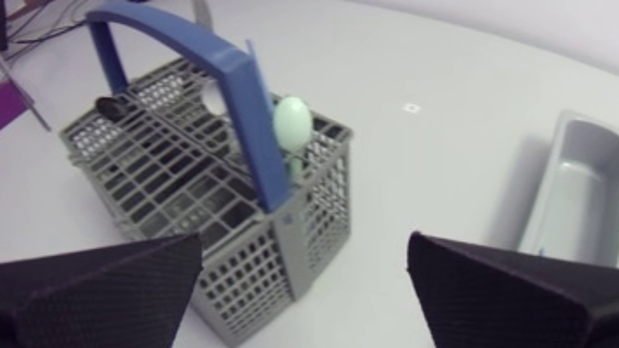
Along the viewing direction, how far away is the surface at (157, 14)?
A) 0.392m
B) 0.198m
B
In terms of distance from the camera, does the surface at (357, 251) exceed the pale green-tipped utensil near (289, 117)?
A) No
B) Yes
B
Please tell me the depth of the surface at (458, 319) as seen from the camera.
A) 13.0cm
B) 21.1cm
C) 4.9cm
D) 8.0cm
D
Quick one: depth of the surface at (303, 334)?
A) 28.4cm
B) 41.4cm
A
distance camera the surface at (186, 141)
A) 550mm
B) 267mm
B
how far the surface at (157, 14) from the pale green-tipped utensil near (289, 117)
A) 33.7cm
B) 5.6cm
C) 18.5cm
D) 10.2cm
D
